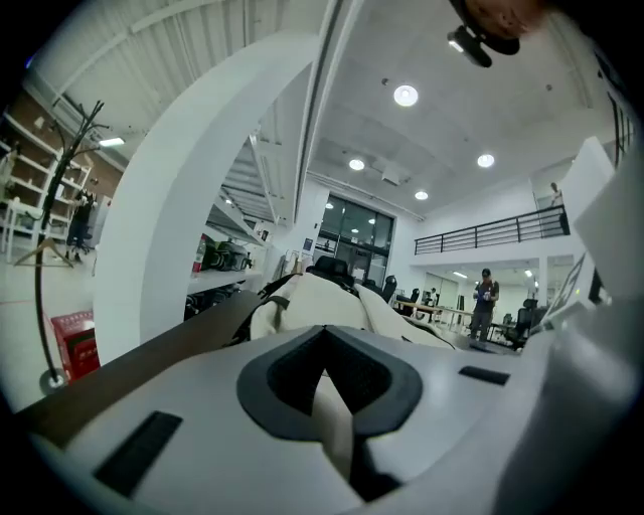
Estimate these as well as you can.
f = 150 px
<question>The point at (457, 202) — depth?
[A] 15.5 feet [B] 7.8 feet [C] 30.7 feet</question>
<answer>[A] 15.5 feet</answer>
<question>Please report the distance between the lens and the point at (372, 233).
[A] 21.1 feet [B] 91.9 feet [C] 56.3 feet [D] 34.5 feet</question>
<answer>[A] 21.1 feet</answer>
<question>How much is the distance from the point at (419, 206) to the point at (357, 162)?
[A] 19.2 feet [B] 13.1 feet</question>
<answer>[B] 13.1 feet</answer>
<question>What is the distance between the camera and the point at (419, 206)?
[A] 10.5 feet [B] 21.0 feet [C] 14.9 feet [D] 29.8 feet</question>
<answer>[B] 21.0 feet</answer>
<question>Give an estimate of the distance between the point at (383, 151) and the point at (457, 202).
[A] 22.8 feet [B] 6.1 feet [C] 44.0 feet [D] 11.8 feet</question>
<answer>[D] 11.8 feet</answer>
<question>Which is the far one, the point at (349, 255) or the point at (357, 162)?
[A] the point at (349, 255) [B] the point at (357, 162)</question>
<answer>[A] the point at (349, 255)</answer>
<question>In this picture, how far from the camera is the point at (450, 219)?
[A] 16.1 feet [B] 35.4 feet [C] 7.3 feet</question>
<answer>[A] 16.1 feet</answer>
<question>The point at (383, 151) closer than 37 feet to the lens?
[A] No [B] Yes</question>
<answer>[B] Yes</answer>
